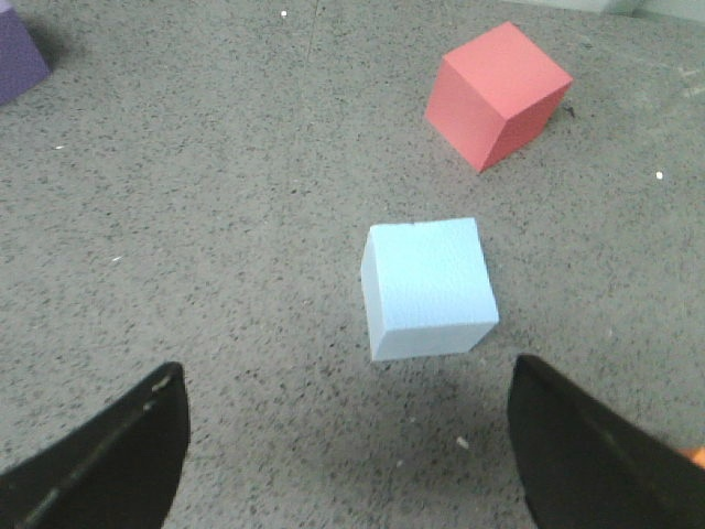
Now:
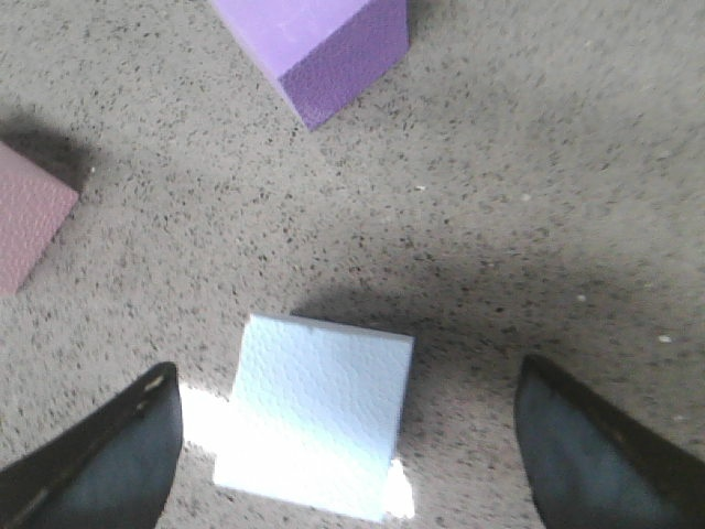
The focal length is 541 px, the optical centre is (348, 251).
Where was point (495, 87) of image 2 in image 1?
[107, 90]
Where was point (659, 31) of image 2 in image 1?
[207, 58]
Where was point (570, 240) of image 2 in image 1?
[155, 169]
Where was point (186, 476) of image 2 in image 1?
out of view
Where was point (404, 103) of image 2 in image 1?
[45, 101]
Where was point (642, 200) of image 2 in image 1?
[200, 143]
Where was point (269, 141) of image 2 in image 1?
out of view
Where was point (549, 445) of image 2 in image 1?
on the gripper
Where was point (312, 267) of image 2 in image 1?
out of view
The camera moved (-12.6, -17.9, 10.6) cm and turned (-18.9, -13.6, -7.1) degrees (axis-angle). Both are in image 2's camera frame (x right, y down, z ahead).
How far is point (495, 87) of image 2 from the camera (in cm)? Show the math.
Match in image 1: (107, 90)
Lens distortion: small
Without the rotation = (107, 90) rotated by (18.9, 13.6, 7.1) degrees = (256, -138)
Disparity in x = 256 − 495 = -239 px
Pixels from centre = 256 − 348 = -92 px
Depth = (focal length × move right − pixels from centre × move ahead) / disparity = (541 × (-12.6) − (-92) × 10.6) / (-239) = (-6816.6 − (-975.2)) / (-239) = -5841.4 / (-239) = 24.4 cm
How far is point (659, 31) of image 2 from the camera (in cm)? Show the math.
Match in image 1: (207, 58)
Lens distortion: small
Without the rotation = (207, 58) rotated by (18.9, 13.6, 7.1) degrees = (366, -181)
Disparity in x = 366 − 659 = -293 px
Pixels from centre = 366 − 348 = 18 px
Depth = (focal length × move right − pixels from centre × move ahead) / disparity = (541 × (-12.6) − 18 × 10.6) / (-293) = (-6816.6 − 190.8) / (-293) = -7007.4 / (-293) = 23.9 cm
